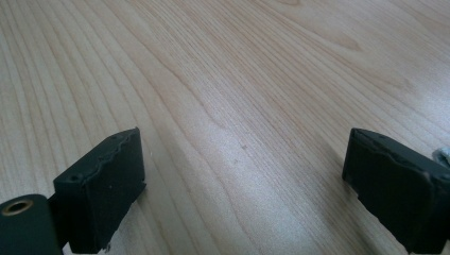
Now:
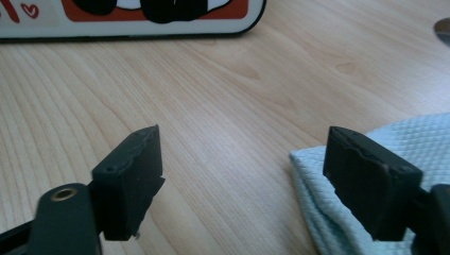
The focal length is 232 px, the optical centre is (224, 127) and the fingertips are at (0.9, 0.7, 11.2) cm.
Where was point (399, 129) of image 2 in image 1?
out of view
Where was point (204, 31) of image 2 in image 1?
out of view
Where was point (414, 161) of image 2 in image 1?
out of view
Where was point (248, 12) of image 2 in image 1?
out of view
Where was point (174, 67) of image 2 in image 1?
[250, 27]
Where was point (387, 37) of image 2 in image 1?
out of view
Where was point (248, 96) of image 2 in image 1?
[350, 70]
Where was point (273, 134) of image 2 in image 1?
[388, 121]
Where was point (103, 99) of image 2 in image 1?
[161, 58]
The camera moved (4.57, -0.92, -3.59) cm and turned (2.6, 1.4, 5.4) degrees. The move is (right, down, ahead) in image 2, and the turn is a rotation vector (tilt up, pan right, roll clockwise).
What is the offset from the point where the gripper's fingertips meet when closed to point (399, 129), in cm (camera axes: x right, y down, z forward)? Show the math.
Same point in image 1: out of view, so can't triangulate
Estimated depth ~ 12.8 cm
Right of the camera = (x - centre x) * depth / focal length = (399 - 224) * 12.8 / 232 = 9.7 cm
Down from the camera = (y - centre y) * depth / focal length = (129 - 127) * 12.8 / 232 = 0.1 cm
Offset = (right, down, depth) - fingertips = (9.7, 0.1, 12.8) - (0.9, 0.7, 11.2) = (8.8, -0.6, 1.6) cm
Between the fingers? no
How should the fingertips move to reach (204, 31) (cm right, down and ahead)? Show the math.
Same point in image 1: out of view, so can't triangulate
Estimated depth ~ 18.9 cm
Right of the camera = (x - centre x) * depth / focal length = (204 - 224) * 18.9 / 232 = -1.6 cm
Down from the camera = (y - centre y) * depth / focal length = (31 - 127) * 18.9 / 232 = -7.8 cm
Offset = (right, down, depth) - fingertips = (-1.6, -7.8, 18.9) - (0.9, 0.7, 11.2) = (-2.5, -8.5, 7.7) cm
Between the fingers? no
